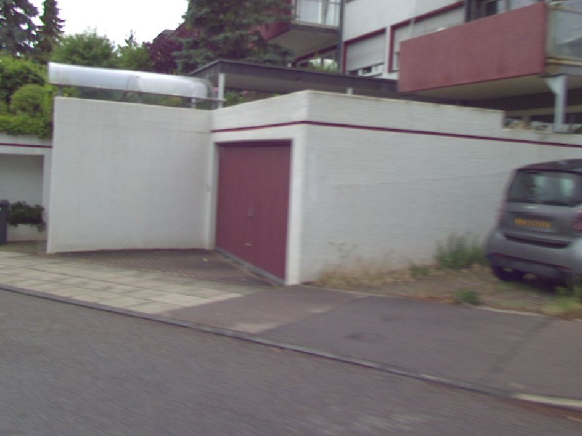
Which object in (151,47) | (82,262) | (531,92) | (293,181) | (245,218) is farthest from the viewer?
(151,47)

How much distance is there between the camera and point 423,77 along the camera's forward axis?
1304 centimetres

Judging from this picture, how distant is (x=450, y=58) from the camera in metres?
12.2

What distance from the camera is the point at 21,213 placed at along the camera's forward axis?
43.6ft

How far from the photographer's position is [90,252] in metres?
11.3

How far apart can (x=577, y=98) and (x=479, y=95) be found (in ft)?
8.37

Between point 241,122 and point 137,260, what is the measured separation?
2903 millimetres

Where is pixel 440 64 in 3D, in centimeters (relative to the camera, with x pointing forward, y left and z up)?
(1252, -305, 305)

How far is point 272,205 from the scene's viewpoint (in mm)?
9726

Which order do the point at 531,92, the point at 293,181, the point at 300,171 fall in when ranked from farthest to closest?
the point at 531,92
the point at 293,181
the point at 300,171

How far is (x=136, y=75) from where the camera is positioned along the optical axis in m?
12.4

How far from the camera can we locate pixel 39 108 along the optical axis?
13662mm

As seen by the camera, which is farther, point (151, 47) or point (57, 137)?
point (151, 47)

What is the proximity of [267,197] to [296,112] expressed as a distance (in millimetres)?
1874

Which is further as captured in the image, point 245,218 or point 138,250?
point 138,250

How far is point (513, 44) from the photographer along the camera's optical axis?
34.9 ft

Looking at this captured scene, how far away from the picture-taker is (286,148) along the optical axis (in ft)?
30.5

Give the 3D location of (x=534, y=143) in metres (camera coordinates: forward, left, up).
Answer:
(9.65, -3.75, 1.12)

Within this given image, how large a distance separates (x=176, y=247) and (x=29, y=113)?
4.57 m

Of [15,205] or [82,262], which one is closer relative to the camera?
[82,262]

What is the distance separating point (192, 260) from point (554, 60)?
268 inches

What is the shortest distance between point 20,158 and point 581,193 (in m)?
11.6

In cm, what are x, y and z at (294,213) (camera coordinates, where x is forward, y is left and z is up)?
(858, -4, 6)
